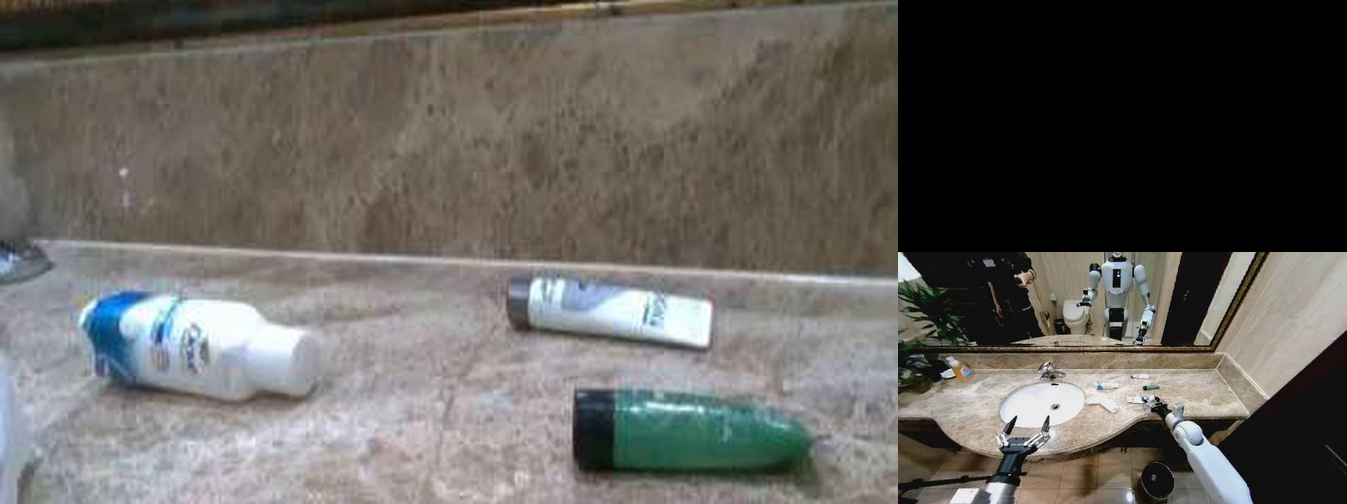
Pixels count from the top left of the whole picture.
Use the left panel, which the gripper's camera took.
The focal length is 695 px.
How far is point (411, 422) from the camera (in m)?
0.339
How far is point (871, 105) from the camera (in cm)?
38.3
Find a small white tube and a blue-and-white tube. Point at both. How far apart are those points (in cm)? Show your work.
Small white tube: pixel (609, 311), depth ≈ 38.2 cm
Blue-and-white tube: pixel (190, 349), depth ≈ 36.6 cm
Gap in the image plane ≈ 22.4 cm
Depth gap = 38.2 − 36.6 = 1.6 cm
Total distance = √(gap in the image plane² + depth gap²) = √(22.4² + 1.6²) = 22.5 cm
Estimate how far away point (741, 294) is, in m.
0.406
